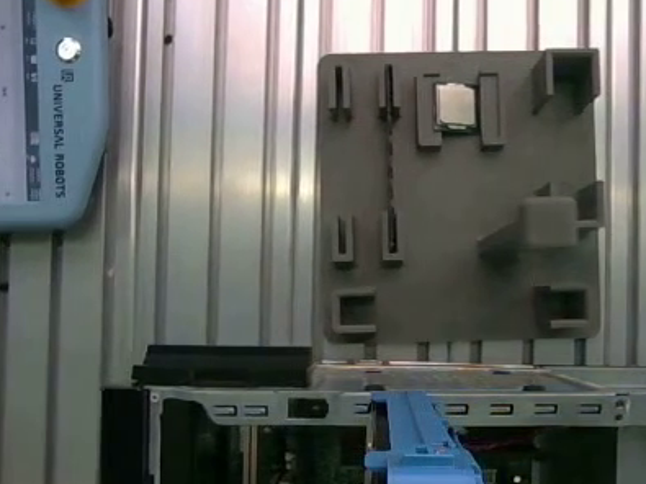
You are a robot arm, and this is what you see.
Depth estimate for the small square chip at (452, 108), please. Measure in cm. Leave out the unit.
Answer:
48.1
Work out how far the grey fixture plate at (457, 195) is from the camera's viewpoint. Measure in cm. Leave out the unit.
Answer:
48.4
Along the viewing direction, how far away is the point at (540, 461) (cm)? Leave out the unit.
Answer:
45.0
How much extra distance from the camera does the point at (148, 203) have compared with the point at (332, 371) (cm)? Leave out the unit.
Answer:
10.7
Along the viewing direction, how far away is the point at (193, 272) (cm)? Leave out the unit.
Answer:
50.1
Find the distance between the point at (424, 414) and the camera. Measure in cm. Leave out the unit.
Answer:
17.9
What's the distance from my viewpoint to the point at (280, 332) (cm)? Leave out the unit.
Answer:
49.2
Compute the depth of the point at (246, 110) in camera coordinates. Measure in cm. Leave out the unit.
Answer:
51.1
